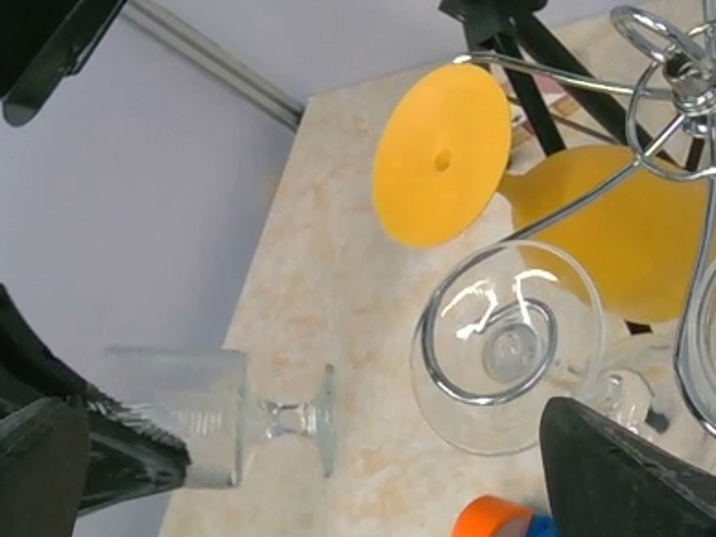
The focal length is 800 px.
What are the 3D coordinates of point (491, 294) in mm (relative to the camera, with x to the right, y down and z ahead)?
(44, 9, 266)

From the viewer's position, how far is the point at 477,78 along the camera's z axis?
1.034ft

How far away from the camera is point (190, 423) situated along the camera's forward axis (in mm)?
356

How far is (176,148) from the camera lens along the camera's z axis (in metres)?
1.044

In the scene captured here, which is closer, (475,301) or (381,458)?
(475,301)

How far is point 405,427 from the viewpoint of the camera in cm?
73.9

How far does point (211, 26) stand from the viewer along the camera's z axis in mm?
1009

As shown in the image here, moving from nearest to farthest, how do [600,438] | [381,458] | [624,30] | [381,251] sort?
1. [600,438]
2. [624,30]
3. [381,458]
4. [381,251]

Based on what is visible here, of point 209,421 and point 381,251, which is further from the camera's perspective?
point 381,251

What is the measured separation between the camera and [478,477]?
65.8 centimetres

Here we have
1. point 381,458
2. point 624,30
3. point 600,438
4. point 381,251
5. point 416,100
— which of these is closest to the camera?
point 600,438

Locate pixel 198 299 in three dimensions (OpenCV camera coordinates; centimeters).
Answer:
(-21.5, 4.3, 106.2)

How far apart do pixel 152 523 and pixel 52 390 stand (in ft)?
2.349

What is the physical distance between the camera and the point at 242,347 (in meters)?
0.983

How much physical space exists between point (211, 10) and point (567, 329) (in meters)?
0.840

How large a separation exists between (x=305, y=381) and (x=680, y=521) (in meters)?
0.789

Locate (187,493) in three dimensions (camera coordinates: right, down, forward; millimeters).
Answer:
(-207, 271, 944)

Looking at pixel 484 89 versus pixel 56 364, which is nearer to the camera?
pixel 484 89

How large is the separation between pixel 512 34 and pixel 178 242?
680 mm

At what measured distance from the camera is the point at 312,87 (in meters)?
1.083

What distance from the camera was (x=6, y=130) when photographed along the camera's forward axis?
903 mm

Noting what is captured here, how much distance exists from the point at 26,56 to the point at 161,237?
2.114 feet

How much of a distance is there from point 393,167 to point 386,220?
24 mm
